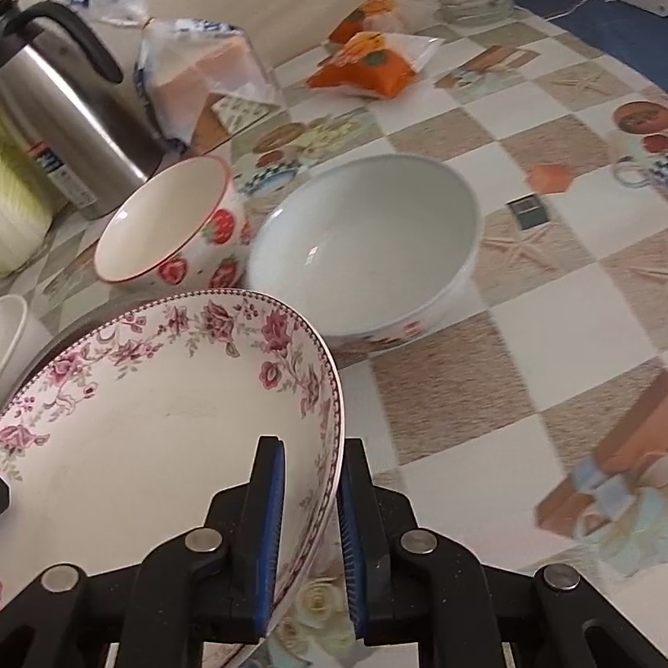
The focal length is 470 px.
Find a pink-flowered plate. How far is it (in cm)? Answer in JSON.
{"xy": [174, 439], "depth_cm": 17.6}
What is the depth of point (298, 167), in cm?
36.1
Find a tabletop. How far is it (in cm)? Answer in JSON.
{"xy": [600, 279], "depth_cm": 20.0}
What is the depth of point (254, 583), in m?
0.070
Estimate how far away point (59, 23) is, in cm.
32.3
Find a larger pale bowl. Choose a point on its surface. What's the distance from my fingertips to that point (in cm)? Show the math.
Where the fingertips would meet: at (306, 456), depth ≈ 12.9 cm
Larger pale bowl: at (372, 248), depth ≈ 24.9 cm
Forward = object depth - fingertip depth = 24.9 - 12.9 = 12.0 cm
Right of the fingertips ≈ 3.6 cm
Down from the fingertips ≈ -7.9 cm
Total distance = sqrt(forward^2 + right^2 + down^2) = sqrt(12.0^2 + 3.6^2 + (-7.9)^2) = 14.8 cm
